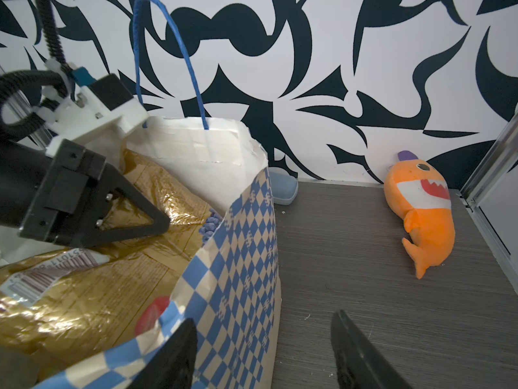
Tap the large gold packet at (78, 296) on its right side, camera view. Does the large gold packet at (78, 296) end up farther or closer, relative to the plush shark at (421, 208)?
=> farther
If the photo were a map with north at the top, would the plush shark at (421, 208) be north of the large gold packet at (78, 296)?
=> yes
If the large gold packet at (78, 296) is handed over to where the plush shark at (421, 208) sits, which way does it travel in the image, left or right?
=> right
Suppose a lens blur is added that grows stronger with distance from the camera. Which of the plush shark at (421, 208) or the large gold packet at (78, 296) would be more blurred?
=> the plush shark
